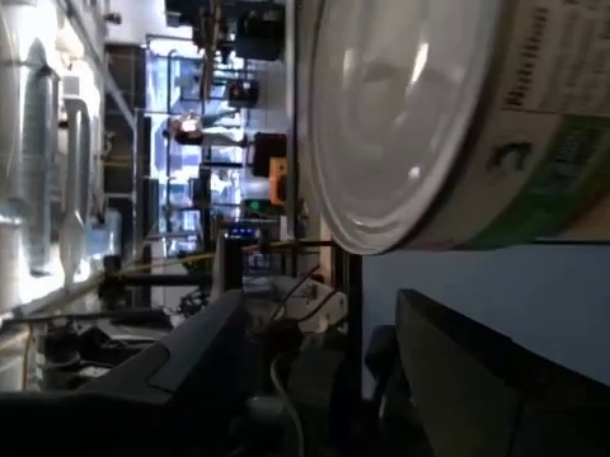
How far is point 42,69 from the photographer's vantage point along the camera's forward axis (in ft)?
11.91

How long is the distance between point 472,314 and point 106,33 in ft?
16.81

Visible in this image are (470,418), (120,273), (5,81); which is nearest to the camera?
(470,418)

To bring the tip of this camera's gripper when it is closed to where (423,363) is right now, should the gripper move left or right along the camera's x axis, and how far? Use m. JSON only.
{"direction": "right", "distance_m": 0.020}

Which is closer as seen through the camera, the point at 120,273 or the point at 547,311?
the point at 547,311

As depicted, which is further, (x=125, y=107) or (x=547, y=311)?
(x=125, y=107)

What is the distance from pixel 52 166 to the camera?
381.7cm

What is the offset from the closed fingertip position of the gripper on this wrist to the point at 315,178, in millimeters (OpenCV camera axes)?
(0, -40, 65)

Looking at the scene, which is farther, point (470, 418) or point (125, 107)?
point (125, 107)

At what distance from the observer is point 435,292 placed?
1.251 ft

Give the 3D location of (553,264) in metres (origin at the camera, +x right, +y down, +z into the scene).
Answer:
(0.153, 0.022, 0.262)

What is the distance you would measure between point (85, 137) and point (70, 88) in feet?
1.81

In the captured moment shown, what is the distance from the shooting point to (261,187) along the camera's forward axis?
4082 millimetres

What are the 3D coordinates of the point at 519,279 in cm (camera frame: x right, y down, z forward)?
(14.5, 3.5, 28.6)

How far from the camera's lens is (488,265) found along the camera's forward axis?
316 mm

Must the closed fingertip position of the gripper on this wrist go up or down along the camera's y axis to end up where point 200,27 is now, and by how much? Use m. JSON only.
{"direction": "up", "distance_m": 1.907}

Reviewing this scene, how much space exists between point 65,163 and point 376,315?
4.61m

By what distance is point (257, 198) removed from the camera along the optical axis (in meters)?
4.10

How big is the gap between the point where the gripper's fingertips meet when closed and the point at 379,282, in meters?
0.39

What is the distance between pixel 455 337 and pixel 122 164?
5.04 m

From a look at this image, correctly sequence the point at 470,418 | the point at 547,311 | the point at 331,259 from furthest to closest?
the point at 331,259
the point at 547,311
the point at 470,418

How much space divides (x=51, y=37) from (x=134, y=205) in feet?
5.88

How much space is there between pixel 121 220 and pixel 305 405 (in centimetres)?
489.5

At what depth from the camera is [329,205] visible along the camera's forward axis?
0.525ft

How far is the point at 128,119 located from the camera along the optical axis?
4522mm

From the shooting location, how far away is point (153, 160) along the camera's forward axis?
440.6 centimetres

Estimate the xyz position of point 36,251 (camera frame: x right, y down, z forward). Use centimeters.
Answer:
(-252.2, 22.0, 370.3)
